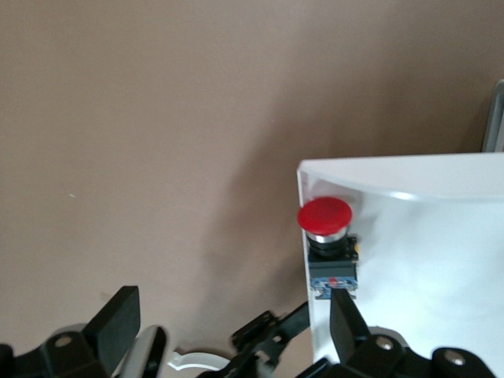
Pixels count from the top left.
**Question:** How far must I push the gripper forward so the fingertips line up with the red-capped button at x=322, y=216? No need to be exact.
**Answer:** The remaining forward travel before the fingers are even with the red-capped button at x=322, y=216 is 9 cm.

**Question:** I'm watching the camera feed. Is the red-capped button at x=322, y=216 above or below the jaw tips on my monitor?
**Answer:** The red-capped button at x=322, y=216 appears above the jaw tips in the picture.

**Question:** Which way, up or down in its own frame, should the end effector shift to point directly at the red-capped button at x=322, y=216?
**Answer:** In the gripper frame, pointing straight at the red-capped button at x=322, y=216 requires the gripper to move up.

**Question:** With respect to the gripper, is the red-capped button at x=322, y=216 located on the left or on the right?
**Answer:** Relative to my fingers, the red-capped button at x=322, y=216 is on my right.

